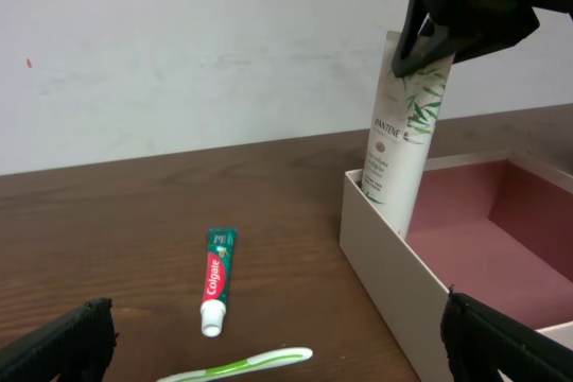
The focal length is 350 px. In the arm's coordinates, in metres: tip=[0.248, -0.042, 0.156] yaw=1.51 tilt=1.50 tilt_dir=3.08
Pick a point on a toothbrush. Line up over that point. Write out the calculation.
Toothbrush: pixel (281, 357)
Spot straight below the gripper: below the picture
Gap right in the picture ≈ 0.005 m
Gap up in the picture ≈ 0.095 m
Picture right, in the arm's axes = (cos(yaw), sin(yaw)) = (cos(1.51), sin(1.51)) = (0.061, 0.998)
Picture up, in the arm's axes = (-sin(yaw), cos(yaw)) = (-0.998, 0.061)
Move = gap right · picture right + gap up · picture up = 0.005 · (0.061, 0.998) + 0.095 · (-0.998, 0.061) = (-0.095, 0.011) m
New position = tip + move = (0.248, -0.042) + (-0.095, 0.011) = (0.153, -0.031) m
Length of the move = √((-0.095)² + 0.011²) = 0.096 m
Lined up before moving (within 0.02 m)? 0.096 ≥ 0.02, so no
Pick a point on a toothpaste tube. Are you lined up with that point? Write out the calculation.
Toothpaste tube: pixel (220, 235)
Spot straight below the gripper: below the picture
Gap right in the picture ≈ -0.060 m
Gap up in the picture ≈ 0.244 m
Picture right, in the arm's axes = (cos(yaw), sin(yaw)) = (cos(1.51), sin(1.51)) = (0.061, 0.998)
Picture up, in the arm's axes = (-sin(yaw), cos(yaw)) = (-0.998, 0.061)
Move = gap right · picture right + gap up · picture up = -0.060 · (0.061, 0.998) + 0.244 · (-0.998, 0.061) = (-0.247, -0.045) m
New position = tip + move = (0.248, -0.042) + (-0.247, -0.045) = (0.001, -0.087) m
Length of the move = √((-0.247)² + (-0.045)²) = 0.251 m
Lined up (within 0.02 m)? 0.251 ≥ 0.02, so no
